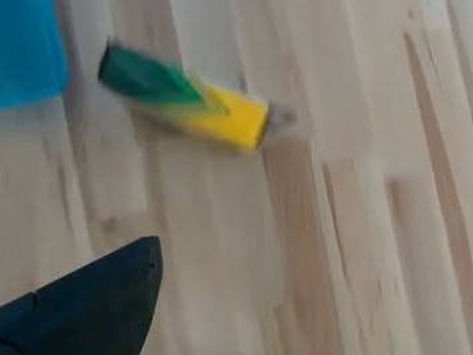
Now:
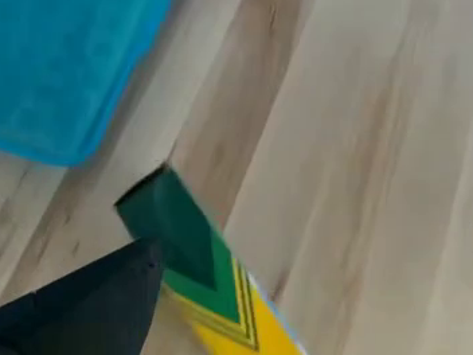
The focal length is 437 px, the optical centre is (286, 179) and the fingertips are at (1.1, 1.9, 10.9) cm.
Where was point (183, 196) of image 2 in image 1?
[138, 56]
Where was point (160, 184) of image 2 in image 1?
[114, 55]
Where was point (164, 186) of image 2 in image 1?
[118, 54]
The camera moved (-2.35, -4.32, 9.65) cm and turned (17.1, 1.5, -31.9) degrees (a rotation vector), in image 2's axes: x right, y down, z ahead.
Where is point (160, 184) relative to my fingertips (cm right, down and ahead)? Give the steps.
Same point in image 1: (114, 55)
Lens distortion: small
Corrected for the turn = (114, 55) rotated by (-17.1, -1.5, 31.9) degrees = (165, 112)
Parallax in y = 112 − 184 = -72 px
Pixels from centre = 112 − 179 = -67 px
Depth = (focal length × move down − pixels from centre × move ahead) ÷ parallax = (437 × (-4.32) − (-67) × 9.65) ÷ (-72) = (-1887.84 − (-646.55)) ÷ (-72) = -1241.29 ÷ (-72) = 17.2 cm
Right of the camera = (x − centre x) × depth ÷ focal length = (160 − 286) × 17.2 ÷ 437 = -5.0 cm
Down from the camera = (y − centre y) × depth ÷ focal length = (184 − 179) × 17.2 ÷ 437 = 0.2 cm
From the fingertips = (right, down, depth) − fingertips = (-5.0, 0.2, 17.2) − (1.1, 1.9, 10.9) = (-6.1, -1.7, 6.3) cm
Between the fingers? no
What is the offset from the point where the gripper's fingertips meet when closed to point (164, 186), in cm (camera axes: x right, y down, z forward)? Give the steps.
Same point in image 1: (118, 54)
Lens distortion: small
Corrected for the turn = (118, 54) rotated by (-17.1, -1.5, 31.9) degrees = (169, 113)
Parallax in y = 113 − 186 = -73 px
Pixels from centre = 113 − 179 = -66 px
Depth = (focal length × move down − pixels from centre × move ahead) ÷ parallax = (437 × (-4.32) − (-66) × 9.65) ÷ (-73) = (-1887.84 − (-636.9)) ÷ (-73) = -1250.94 ÷ (-73) = 17.1 cm
Right of the camera = (x − centre x) × depth ÷ focal length = (164 − 286) × 17.1 ÷ 437 = -4.8 cm
Down from the camera = (y − centre y) × depth ÷ focal length = (186 − 179) × 17.1 ÷ 437 = 0.3 cm
From the fingertips = (right, down, depth) − fingertips = (-4.8, 0.3, 17.1) − (1.1, 1.9, 10.9) = (-5.9, -1.6, 6.2) cm
Between the fingers? no
